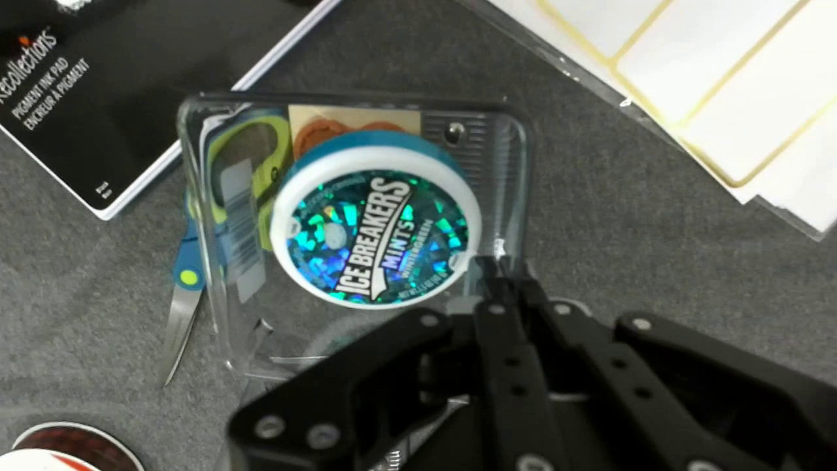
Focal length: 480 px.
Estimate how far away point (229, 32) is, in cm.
23.6
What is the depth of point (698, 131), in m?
0.259
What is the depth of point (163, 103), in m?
0.248
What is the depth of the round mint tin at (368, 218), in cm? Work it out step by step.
Real size ≈ 7.1 cm
Edges: (275, 203), (479, 237)
Size in pixels = sqrt((479 - 275)^2 + (237 - 203)^2) = 207 px
Distance from the camera = focal length * real size / size in pixels = 480 * 7.1 / 207 = 16.5 cm
